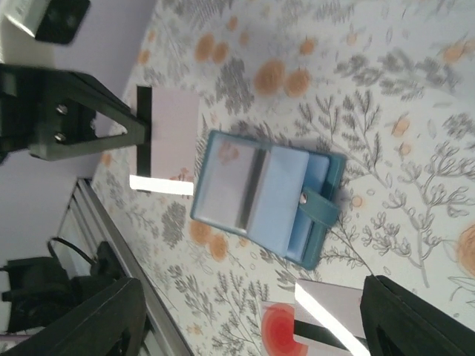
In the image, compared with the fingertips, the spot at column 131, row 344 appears lower.
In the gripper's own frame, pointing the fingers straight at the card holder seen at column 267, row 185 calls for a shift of 10 millimeters to the right and 66 millimeters down.
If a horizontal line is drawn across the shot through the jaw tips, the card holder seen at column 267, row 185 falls above it.
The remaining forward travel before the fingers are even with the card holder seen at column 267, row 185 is 210 millimeters.
